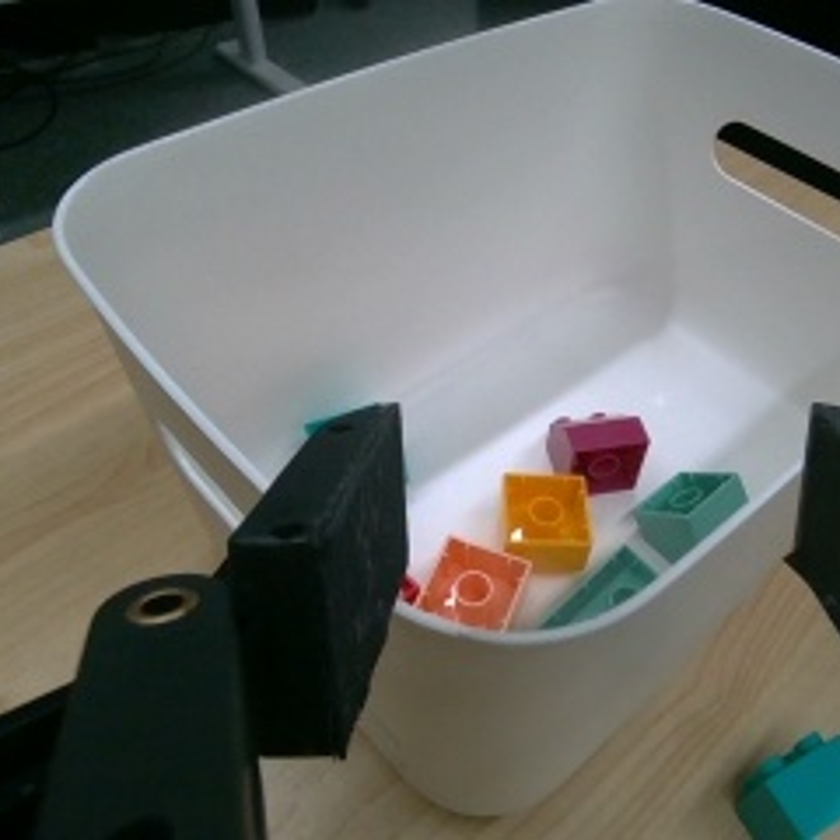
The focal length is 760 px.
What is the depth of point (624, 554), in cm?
28.9
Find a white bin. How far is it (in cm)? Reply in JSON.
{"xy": [453, 236], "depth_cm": 31.3}
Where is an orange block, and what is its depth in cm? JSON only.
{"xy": [481, 575], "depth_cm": 26.3}
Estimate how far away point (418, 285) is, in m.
0.314
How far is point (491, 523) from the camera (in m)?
0.305
